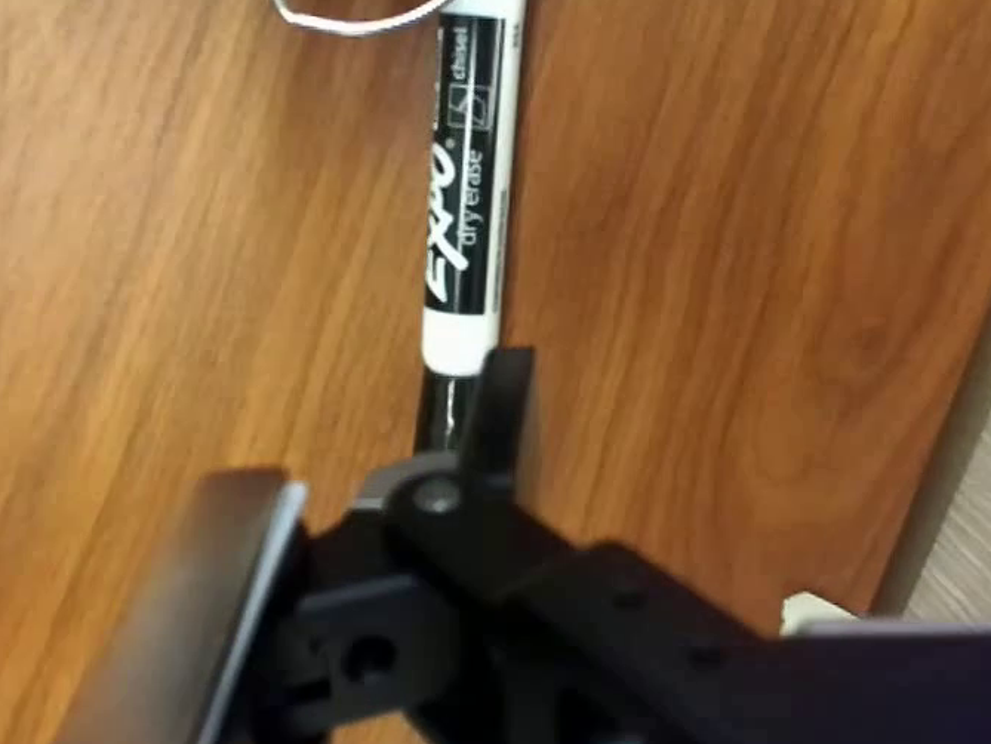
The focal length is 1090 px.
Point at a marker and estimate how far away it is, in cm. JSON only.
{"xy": [467, 166], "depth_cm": 22.9}
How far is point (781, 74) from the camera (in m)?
0.247
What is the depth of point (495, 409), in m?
0.134
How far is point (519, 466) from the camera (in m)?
0.125
